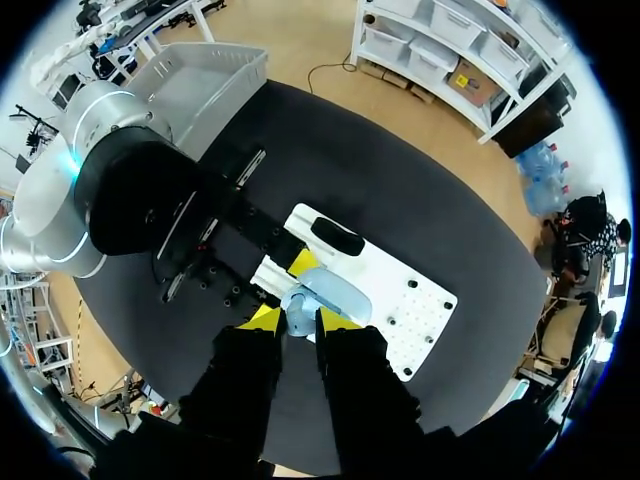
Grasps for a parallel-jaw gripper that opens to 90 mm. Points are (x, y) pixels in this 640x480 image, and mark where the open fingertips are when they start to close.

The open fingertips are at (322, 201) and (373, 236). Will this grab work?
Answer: No

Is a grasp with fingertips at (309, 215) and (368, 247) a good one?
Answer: Yes

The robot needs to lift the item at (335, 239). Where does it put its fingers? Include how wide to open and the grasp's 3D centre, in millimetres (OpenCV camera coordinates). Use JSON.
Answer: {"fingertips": [[309, 216], [362, 258]], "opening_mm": 89, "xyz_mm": [37, 6, 274]}

